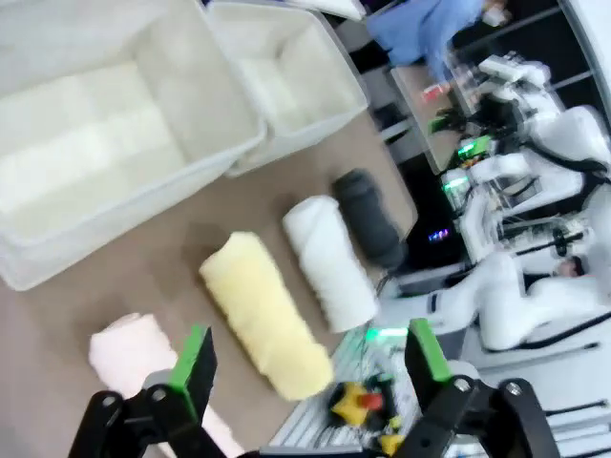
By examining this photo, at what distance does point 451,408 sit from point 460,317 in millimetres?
794

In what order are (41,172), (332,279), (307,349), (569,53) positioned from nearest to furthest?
(41,172), (307,349), (332,279), (569,53)

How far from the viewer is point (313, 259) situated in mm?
505

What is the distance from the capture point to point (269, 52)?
60.0 cm

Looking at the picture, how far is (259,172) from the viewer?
53.1cm

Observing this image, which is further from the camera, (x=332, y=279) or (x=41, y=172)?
(x=332, y=279)

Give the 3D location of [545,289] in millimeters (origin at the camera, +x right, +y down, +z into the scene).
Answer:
(539, 123, 637)

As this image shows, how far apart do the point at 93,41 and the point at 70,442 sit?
0.419m

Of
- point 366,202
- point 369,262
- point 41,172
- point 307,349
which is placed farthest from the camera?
point 369,262

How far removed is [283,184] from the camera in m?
0.566

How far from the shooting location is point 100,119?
1.130ft

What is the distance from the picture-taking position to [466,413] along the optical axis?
85 millimetres

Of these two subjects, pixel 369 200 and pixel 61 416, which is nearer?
pixel 61 416

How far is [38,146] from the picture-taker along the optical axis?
0.280 metres

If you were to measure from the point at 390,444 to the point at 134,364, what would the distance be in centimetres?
73.5

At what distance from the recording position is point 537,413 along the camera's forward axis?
7.2 centimetres

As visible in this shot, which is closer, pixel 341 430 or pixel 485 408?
pixel 485 408

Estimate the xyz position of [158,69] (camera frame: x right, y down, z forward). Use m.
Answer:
(-0.189, -0.215, 0.387)

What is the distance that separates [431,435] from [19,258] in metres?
0.262

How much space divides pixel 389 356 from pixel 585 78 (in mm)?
3989

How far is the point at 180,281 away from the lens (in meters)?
0.384

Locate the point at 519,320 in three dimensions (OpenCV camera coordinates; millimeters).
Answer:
(469, 187, 638)

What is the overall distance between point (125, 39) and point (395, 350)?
92.0 centimetres
